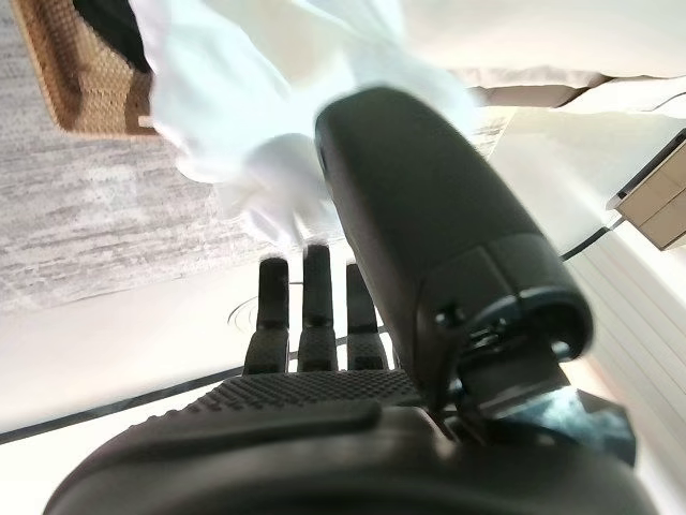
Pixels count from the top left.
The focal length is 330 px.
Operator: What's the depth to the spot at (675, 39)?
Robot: 48.2 cm.
